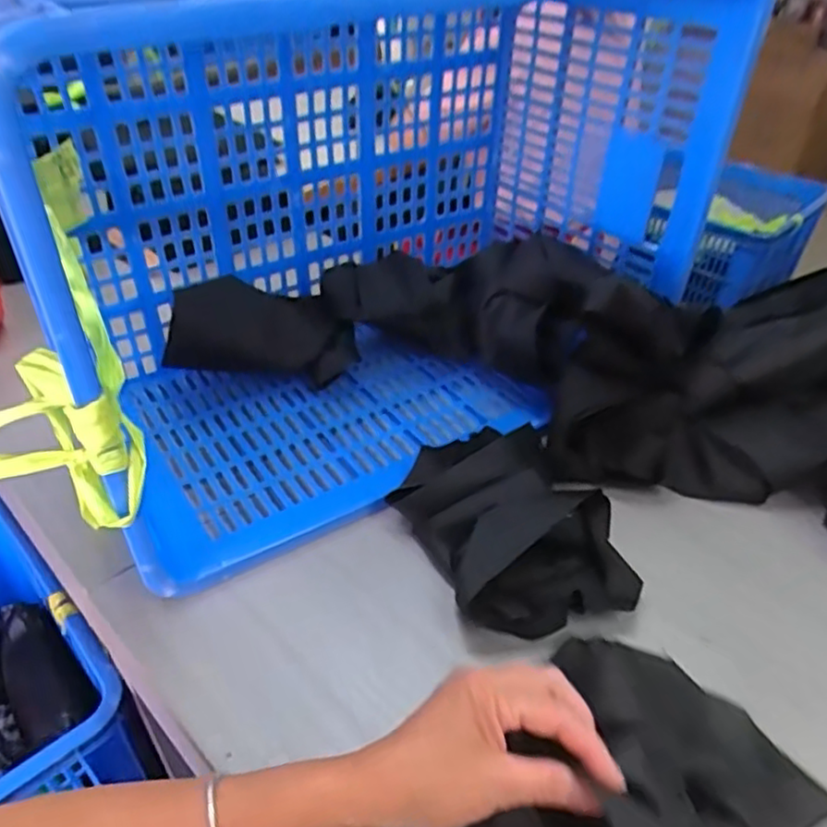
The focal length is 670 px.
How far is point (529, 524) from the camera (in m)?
0.549
